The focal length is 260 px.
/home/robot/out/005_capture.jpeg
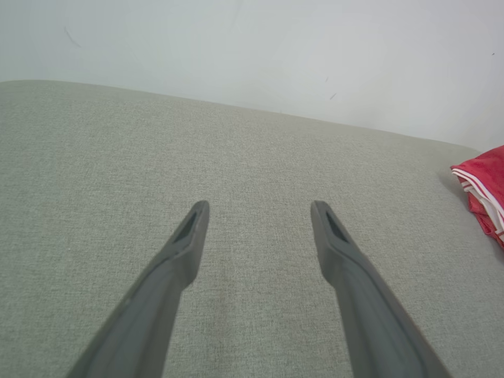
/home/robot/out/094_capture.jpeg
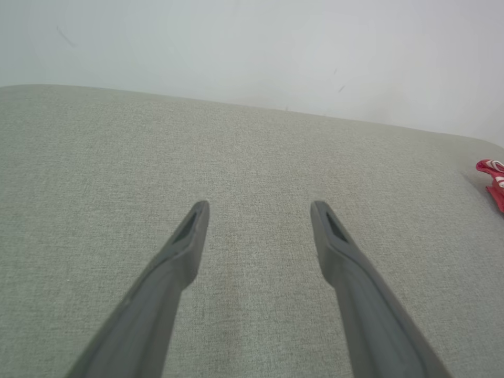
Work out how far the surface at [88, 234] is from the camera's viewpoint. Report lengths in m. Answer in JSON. {"estimate_m": 0.200}
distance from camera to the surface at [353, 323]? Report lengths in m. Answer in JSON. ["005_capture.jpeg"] {"estimate_m": 0.065}
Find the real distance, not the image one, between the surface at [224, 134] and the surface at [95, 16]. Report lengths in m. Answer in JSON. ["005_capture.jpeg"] {"estimate_m": 0.371}
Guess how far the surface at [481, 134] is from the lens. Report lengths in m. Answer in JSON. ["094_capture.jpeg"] {"estimate_m": 0.751}
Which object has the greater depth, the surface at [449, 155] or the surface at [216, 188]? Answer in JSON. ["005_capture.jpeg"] {"estimate": "surface at [449, 155]"}
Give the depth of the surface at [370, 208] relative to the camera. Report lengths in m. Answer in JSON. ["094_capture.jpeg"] {"estimate_m": 0.277}
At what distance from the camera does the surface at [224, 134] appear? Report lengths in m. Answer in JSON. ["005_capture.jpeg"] {"estimate_m": 0.343}
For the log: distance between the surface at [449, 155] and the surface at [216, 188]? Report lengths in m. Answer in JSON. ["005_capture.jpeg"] {"estimate_m": 0.509}
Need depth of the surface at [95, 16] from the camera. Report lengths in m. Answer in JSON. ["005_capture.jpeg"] {"estimate_m": 0.455}
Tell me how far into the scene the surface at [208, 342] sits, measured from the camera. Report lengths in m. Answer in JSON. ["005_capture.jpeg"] {"estimate_m": 0.175}
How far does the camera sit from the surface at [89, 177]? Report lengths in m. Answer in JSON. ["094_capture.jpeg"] {"estimate_m": 0.239}
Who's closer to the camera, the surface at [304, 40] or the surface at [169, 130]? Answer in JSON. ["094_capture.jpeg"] {"estimate": "surface at [169, 130]"}
